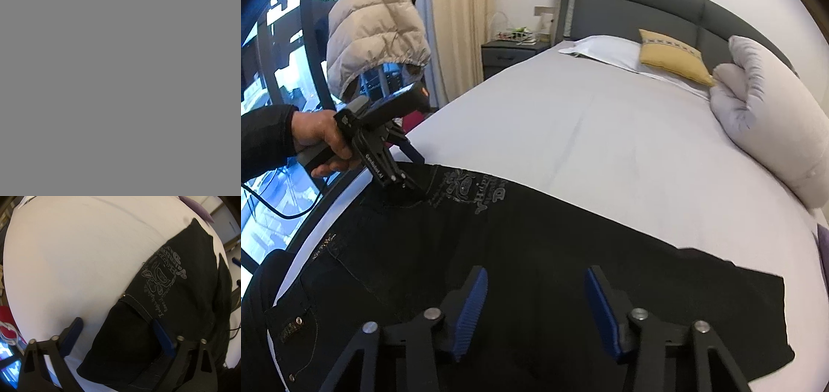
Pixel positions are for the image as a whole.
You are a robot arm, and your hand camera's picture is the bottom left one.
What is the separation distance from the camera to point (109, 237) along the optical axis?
176mm

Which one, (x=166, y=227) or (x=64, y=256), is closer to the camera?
(x=64, y=256)

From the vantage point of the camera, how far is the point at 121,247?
17.5 centimetres

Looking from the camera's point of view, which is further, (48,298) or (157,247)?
(157,247)

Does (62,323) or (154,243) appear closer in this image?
(62,323)

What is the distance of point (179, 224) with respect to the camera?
0.244m

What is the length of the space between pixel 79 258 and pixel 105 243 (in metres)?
0.061

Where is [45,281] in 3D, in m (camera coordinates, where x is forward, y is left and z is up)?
(0.142, 0.150, 0.024)

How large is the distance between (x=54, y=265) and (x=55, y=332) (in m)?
0.132

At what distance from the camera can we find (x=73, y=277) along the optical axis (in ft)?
0.499

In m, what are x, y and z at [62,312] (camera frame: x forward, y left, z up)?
(0.139, 0.100, -0.035)

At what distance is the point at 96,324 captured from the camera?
0.475 ft

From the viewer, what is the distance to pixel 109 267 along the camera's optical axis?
0.539 feet

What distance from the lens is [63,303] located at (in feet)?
0.465

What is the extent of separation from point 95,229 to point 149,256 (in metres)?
0.141

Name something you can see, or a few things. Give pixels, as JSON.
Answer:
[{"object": "pants", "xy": [173, 289]}]

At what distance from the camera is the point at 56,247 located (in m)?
0.156
